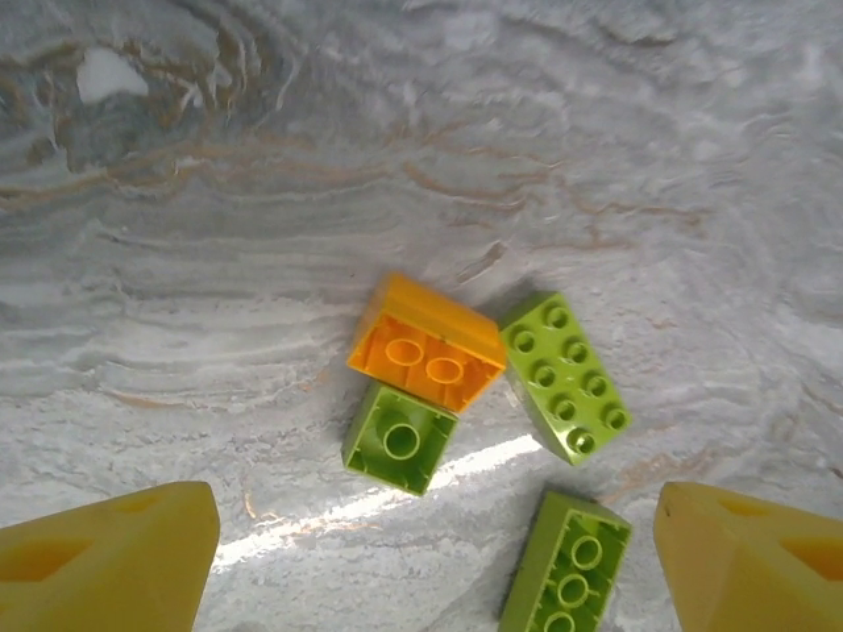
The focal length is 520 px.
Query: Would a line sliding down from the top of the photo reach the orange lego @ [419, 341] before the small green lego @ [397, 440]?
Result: yes
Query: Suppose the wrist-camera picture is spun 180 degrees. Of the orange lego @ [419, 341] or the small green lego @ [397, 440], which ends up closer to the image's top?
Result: the small green lego
